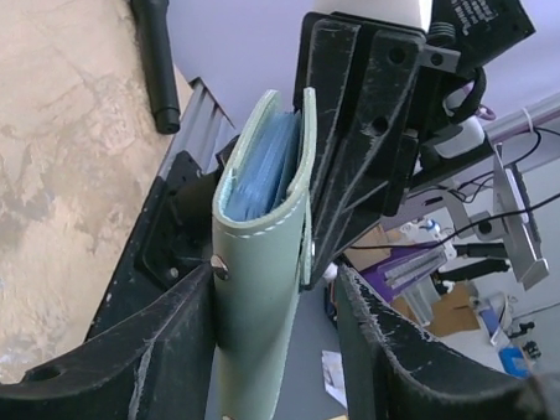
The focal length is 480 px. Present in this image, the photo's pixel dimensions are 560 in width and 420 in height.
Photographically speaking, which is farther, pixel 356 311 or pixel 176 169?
pixel 176 169

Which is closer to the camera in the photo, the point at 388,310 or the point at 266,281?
the point at 388,310

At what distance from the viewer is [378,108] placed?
0.220 metres

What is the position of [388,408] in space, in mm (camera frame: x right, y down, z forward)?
(15, 28, 67)

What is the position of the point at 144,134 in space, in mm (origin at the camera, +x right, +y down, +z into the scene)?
(-149, -83, 537)

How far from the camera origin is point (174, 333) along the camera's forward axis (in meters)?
0.094

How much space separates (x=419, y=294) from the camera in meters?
1.540

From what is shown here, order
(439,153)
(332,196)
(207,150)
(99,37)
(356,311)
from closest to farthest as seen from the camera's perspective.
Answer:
(356,311)
(332,196)
(99,37)
(439,153)
(207,150)

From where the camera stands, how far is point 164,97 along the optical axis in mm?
565

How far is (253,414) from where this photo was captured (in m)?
0.164

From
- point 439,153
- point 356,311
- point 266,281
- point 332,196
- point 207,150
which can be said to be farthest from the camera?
point 207,150

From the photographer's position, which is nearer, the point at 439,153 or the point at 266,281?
the point at 266,281

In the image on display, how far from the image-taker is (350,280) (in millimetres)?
129

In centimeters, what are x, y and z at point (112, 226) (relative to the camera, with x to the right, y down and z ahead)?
(-14.4, 1.4, 42.4)

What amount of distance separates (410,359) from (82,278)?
13.29 inches

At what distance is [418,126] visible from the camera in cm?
25.3

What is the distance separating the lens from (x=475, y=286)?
2.871m

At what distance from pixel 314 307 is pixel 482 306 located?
2.496m

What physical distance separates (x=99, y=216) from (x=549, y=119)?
65.4 cm

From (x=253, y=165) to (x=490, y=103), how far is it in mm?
692

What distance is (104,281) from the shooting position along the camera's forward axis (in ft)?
1.273

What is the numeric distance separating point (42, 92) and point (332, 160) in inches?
11.96

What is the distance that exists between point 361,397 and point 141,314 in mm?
49
